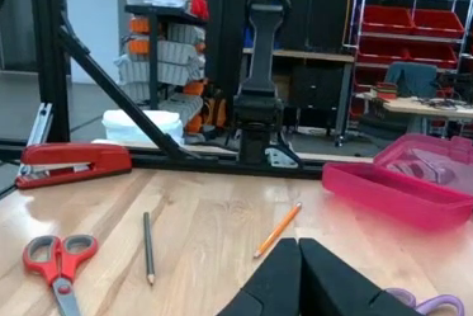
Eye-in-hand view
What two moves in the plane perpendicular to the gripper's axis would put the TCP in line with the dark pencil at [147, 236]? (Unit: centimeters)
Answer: 14 centimeters left / 18 centimeters down.
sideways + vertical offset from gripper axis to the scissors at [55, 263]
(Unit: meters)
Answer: 0.22 meters left / 0.17 meters down.
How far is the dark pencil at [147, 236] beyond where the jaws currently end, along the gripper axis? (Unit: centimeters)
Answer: Roughly 35 centimeters.
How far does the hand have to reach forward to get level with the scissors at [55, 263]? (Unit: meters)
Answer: Roughly 0.27 meters.
